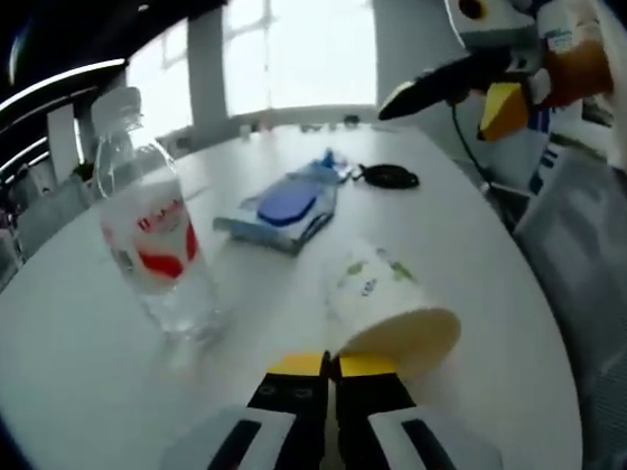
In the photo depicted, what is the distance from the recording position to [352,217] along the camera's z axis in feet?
1.015

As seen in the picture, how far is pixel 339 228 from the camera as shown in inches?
11.28

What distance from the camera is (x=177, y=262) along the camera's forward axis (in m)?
0.121

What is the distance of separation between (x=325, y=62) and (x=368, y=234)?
245.2 cm

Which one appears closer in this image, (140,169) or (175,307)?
(140,169)

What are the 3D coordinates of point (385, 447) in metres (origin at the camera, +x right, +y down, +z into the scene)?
(0.017, 0.052, 0.039)

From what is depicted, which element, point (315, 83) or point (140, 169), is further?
point (315, 83)

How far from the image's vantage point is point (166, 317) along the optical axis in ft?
0.416

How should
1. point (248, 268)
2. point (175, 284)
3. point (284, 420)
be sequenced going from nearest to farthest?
1. point (284, 420)
2. point (175, 284)
3. point (248, 268)

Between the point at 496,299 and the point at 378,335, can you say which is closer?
the point at 378,335

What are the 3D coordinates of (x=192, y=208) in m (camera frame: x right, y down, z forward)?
(-0.220, -0.050, 0.390)

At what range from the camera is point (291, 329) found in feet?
0.537

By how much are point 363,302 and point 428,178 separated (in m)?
0.434

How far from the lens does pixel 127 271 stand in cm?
10.6

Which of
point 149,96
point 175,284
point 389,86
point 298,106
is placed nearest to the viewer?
point 175,284

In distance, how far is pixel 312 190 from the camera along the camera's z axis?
14.71 inches

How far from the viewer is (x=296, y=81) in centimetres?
215.2

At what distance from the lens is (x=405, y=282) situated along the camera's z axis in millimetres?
112

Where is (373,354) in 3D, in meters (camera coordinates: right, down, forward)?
(0.027, 0.053, 0.095)

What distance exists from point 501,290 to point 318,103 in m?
2.511

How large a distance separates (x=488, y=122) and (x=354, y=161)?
504mm

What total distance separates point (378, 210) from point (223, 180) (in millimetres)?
373

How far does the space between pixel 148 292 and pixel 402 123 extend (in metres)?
2.403
